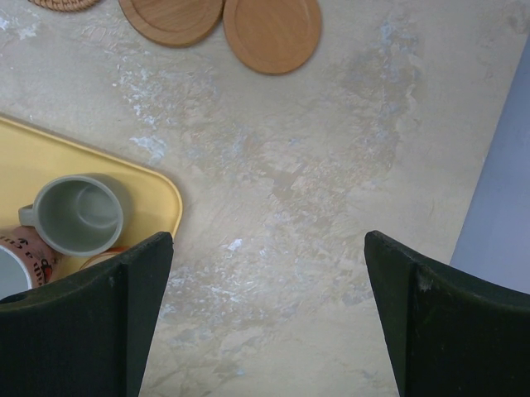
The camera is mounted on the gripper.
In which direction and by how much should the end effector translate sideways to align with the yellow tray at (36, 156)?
0.209 m to the left
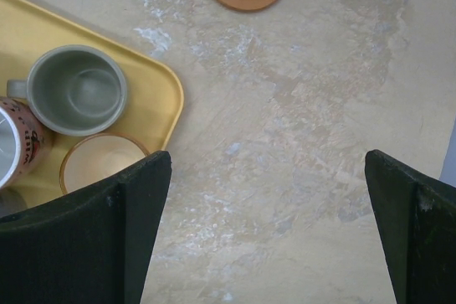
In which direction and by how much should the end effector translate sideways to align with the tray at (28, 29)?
0.201 m to the left
